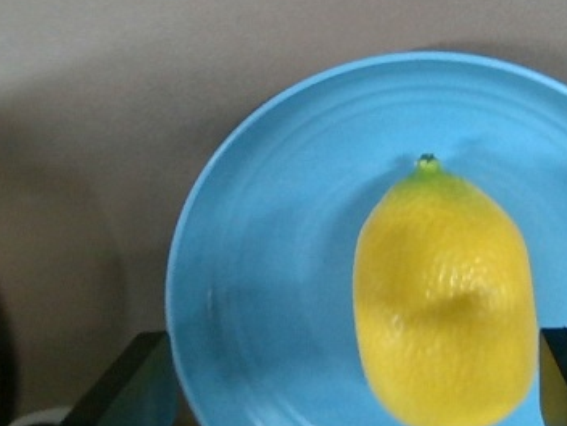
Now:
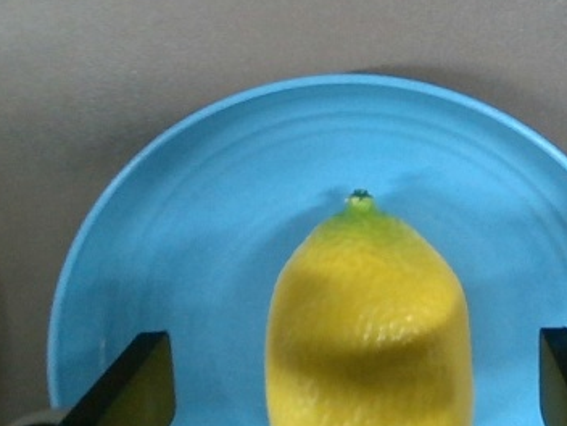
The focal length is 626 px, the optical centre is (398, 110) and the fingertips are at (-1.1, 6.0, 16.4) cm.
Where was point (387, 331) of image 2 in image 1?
[459, 272]
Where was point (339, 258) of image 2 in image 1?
[413, 212]
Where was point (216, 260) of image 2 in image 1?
[302, 223]
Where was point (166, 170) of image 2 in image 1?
[255, 146]
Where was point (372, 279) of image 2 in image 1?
[444, 228]
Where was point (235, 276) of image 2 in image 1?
[320, 236]
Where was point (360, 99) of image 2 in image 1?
[421, 74]
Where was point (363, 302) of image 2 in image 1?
[437, 247]
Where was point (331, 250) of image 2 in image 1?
[405, 206]
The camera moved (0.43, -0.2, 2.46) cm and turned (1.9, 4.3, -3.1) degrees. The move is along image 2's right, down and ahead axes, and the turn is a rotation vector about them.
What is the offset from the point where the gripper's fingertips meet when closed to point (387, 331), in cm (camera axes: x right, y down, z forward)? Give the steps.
Match in image 1: (459, 272)
Lens distortion: small
Without the rotation = (459, 272) rotated by (-1.9, -4.3, 3.1) degrees = (403, 295)
Parallax in y = 295 − 331 = -36 px
Pixels from centre = 295 − 110 = 185 px
Depth = (focal length × move down − pixels from centre × move ahead) ÷ parallax = (626 × (-0.2) − 185 × 2.46) ÷ (-36) = (-125.2 − 455.1) ÷ (-36) = -580.3 ÷ (-36) = 16.1 cm
Right of the camera = (x − centre x) × depth ÷ focal length = (387 − 398) × 16.1 ÷ 626 = -0.3 cm
Down from the camera = (y − centre y) × depth ÷ focal length = (331 − 110) × 16.1 ÷ 626 = 5.7 cm
From the fingertips = (right, down, depth) − fingertips = (-0.3, 5.7, 16.1) − (-1.1, 6.0, 16.4) = (0.8, -0.3, -0.3) cm
Between the fingers? yes
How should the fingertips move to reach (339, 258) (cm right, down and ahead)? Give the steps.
Match in image 1: (413, 212)
Lens distortion: small
Without the rotation = (413, 212) rotated by (-1.9, -4.3, 3.1) degrees = (360, 233)
Parallax in y = 233 − 258 = -25 px
Pixels from centre = 233 − 110 = 123 px
Depth = (focal length × move down − pixels from centre × move ahead) ÷ parallax = (626 × (-0.2) − 123 × 2.46) ÷ (-25) = (-125.2 − 302.58) ÷ (-25) = -427.78 ÷ (-25) = 17.1 cm
Right of the camera = (x − centre x) × depth ÷ focal length = (339 − 398) × 17.1 ÷ 626 = -1.6 cm
Down from the camera = (y − centre y) × depth ÷ focal length = (258 − 110) × 17.1 ÷ 626 = 4.0 cm
From the fingertips = (right, down, depth) − fingertips = (-1.6, 4.0, 17.1) − (-1.1, 6.0, 16.4) = (-0.5, -2.0, 0.7) cm
Between the fingers? no
